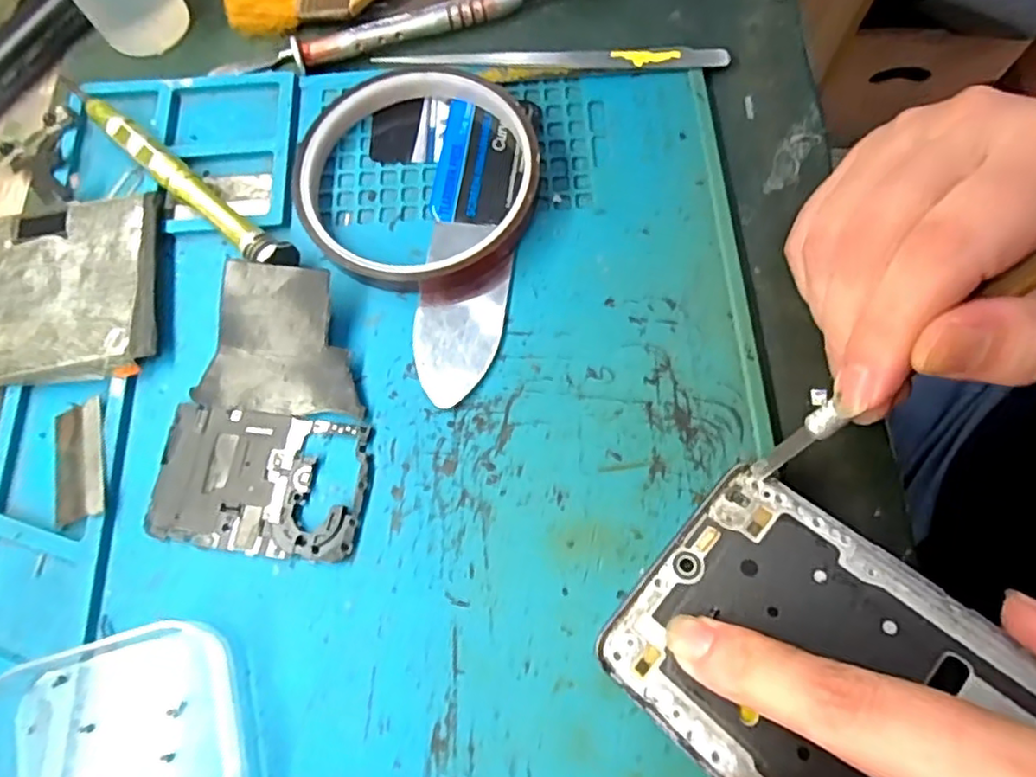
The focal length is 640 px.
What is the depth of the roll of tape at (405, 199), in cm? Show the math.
Edge pixels: (292, 183), (539, 183)
Physical size across the view ≈ 8.9 cm
Apparent size = 539 − 292 = 247 px
Depth = focal length × physical size ÷ apparent size = 640 × 8.9 ÷ 247 = 23.1 cm
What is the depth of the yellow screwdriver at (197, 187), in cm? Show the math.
Edge pixels: (78, 97), (295, 266)
Physical size across the view ≈ 9.8 cm
Apparent size = √((295 − 78)² + (266 − 97)²) = 275 px
Depth = focal length × physical size ÷ apparent size = 640 × 9.8 ÷ 275 = 22.8 cm
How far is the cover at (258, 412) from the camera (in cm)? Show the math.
Edge pixels: (258, 264), (258, 556)
Physical size across the view ≈ 9.2 cm
Apparent size = 556 − 264 = 292 px
Depth = focal length × physical size ÷ apparent size = 640 × 9.2 ÷ 292 = 20.2 cm
